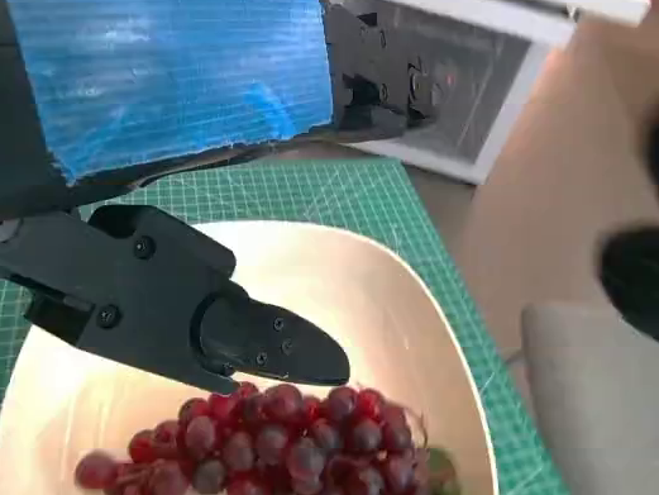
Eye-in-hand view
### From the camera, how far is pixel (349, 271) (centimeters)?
35.2

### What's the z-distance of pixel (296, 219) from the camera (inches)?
16.8

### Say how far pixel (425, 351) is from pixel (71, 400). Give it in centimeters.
20.1

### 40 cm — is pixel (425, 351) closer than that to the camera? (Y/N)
Y.

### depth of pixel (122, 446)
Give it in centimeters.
27.5

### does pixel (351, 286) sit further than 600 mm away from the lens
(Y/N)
N.

